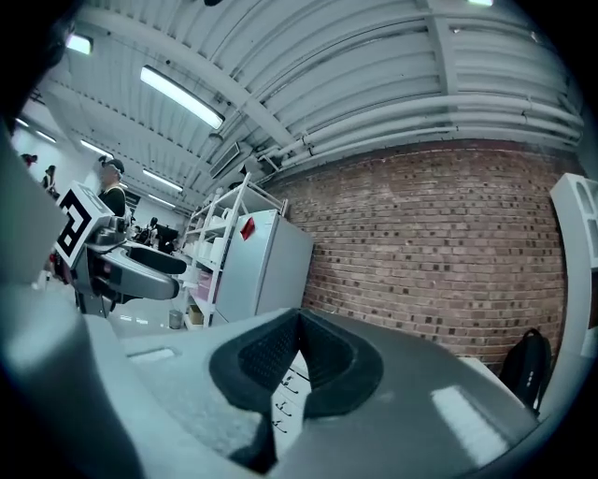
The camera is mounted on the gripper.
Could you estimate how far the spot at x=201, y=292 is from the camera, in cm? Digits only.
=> 132.2
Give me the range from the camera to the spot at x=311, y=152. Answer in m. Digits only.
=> 1.524
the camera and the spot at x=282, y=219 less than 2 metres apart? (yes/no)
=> Yes
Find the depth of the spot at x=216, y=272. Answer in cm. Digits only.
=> 114.9
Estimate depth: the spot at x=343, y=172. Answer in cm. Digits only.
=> 148.2
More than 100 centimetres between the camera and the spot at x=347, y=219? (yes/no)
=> Yes
